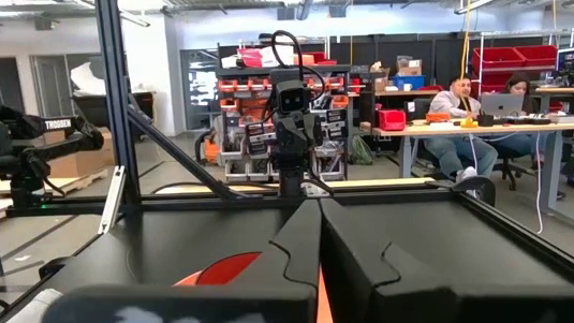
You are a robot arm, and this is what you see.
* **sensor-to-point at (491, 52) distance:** 4634 mm
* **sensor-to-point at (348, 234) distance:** 78 mm
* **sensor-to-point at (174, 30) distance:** 5081 mm
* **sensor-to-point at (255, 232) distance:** 638 mm
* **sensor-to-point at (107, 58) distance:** 704 mm
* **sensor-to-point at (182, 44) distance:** 5124 mm
